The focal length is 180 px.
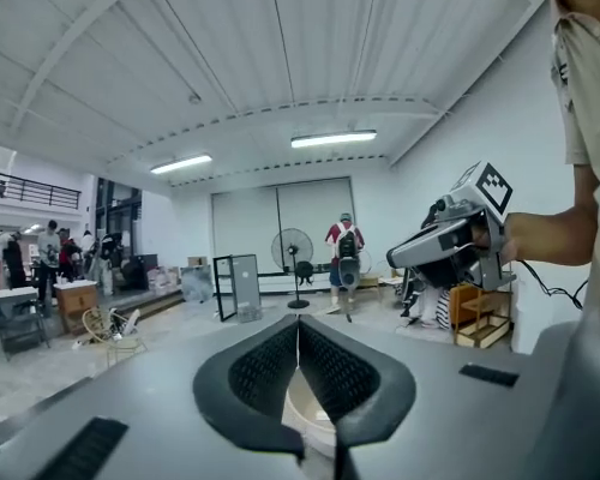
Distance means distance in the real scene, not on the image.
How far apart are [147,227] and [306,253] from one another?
4737 mm

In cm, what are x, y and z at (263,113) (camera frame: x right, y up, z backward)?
(-46.5, 162.4, -197.4)

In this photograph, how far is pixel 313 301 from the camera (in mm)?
3504

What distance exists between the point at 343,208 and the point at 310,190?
0.894m

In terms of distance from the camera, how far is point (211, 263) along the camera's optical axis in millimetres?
4188

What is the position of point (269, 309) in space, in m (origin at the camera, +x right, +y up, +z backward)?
(-0.563, -1.300, -3.281)

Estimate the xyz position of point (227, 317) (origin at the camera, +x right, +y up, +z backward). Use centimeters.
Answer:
(-117.5, -129.0, -275.8)

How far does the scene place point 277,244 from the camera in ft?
11.555

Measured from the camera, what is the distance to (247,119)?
1997 millimetres

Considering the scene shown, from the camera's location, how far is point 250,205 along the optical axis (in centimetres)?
425.3

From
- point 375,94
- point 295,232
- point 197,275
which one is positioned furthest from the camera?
point 197,275

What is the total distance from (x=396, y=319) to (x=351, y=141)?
9.999 ft

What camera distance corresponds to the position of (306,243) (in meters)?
3.188

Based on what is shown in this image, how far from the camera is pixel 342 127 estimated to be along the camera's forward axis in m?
2.550

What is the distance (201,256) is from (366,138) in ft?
14.375

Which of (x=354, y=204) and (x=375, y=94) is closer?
(x=375, y=94)

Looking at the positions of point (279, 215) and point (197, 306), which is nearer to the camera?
point (197, 306)

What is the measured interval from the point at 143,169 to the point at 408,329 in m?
5.353

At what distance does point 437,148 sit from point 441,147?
8.1cm

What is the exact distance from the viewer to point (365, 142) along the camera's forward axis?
10.008 ft

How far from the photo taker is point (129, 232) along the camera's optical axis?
457.2 cm

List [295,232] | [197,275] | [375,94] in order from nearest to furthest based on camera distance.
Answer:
1. [375,94]
2. [295,232]
3. [197,275]

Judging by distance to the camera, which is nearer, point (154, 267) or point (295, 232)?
point (295, 232)
